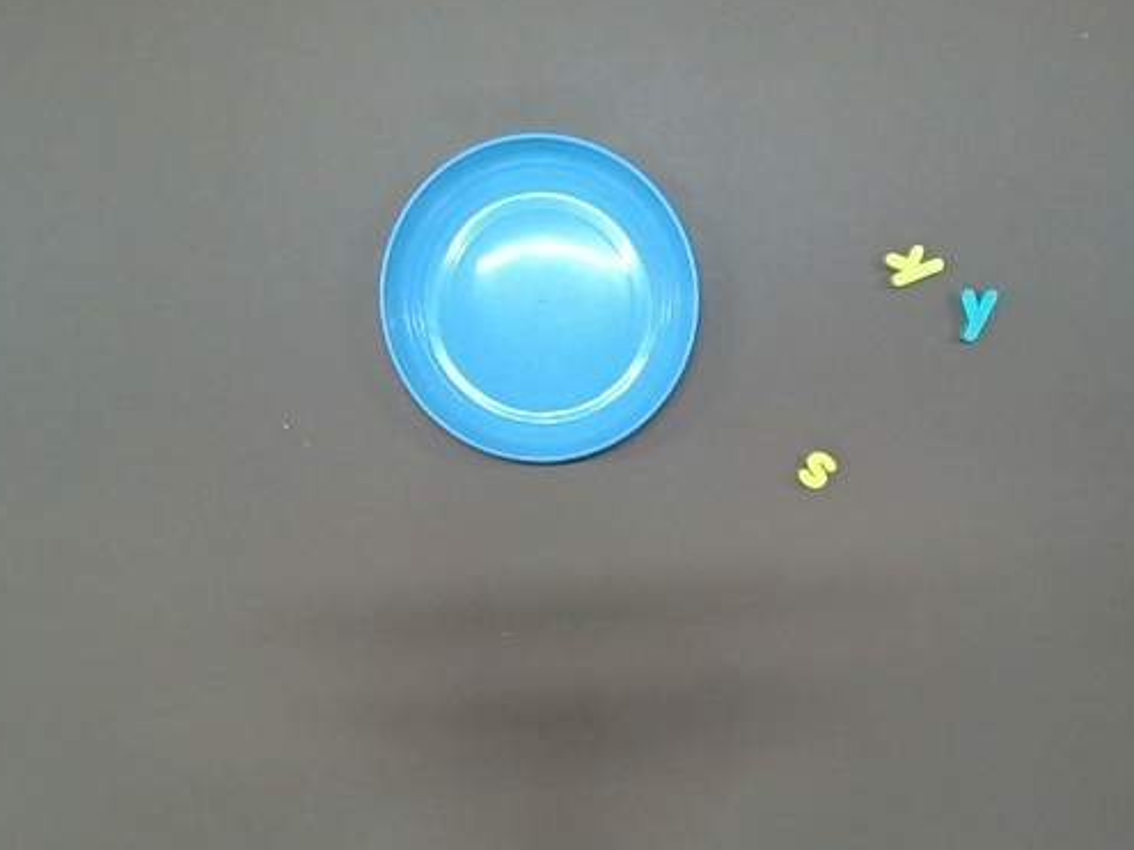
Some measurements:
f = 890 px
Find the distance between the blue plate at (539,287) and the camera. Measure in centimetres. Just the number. 56.3
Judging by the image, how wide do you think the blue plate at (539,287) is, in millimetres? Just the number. 196
